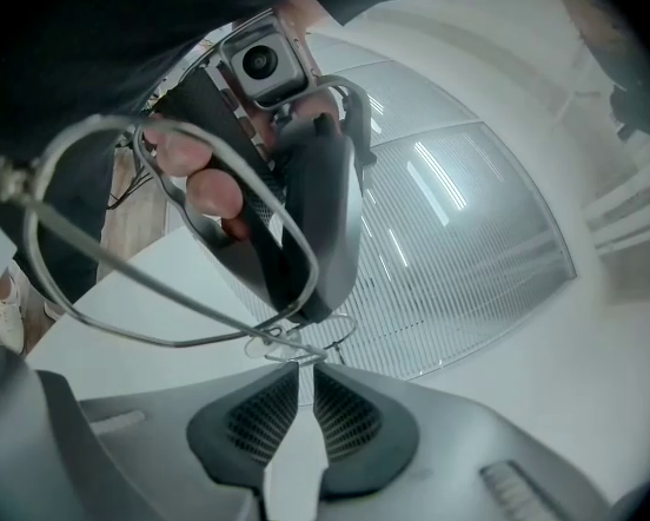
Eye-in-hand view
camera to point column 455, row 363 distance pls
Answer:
Roughly 52.3 cm from the viewpoint.
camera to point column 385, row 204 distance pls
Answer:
Roughly 75.9 cm from the viewpoint.
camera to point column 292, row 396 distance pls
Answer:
Roughly 7.1 cm from the viewpoint.
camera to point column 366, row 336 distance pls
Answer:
Roughly 62.6 cm from the viewpoint.
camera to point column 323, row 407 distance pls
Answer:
Roughly 6.8 cm from the viewpoint.
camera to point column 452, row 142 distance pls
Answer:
Roughly 79.7 cm from the viewpoint.
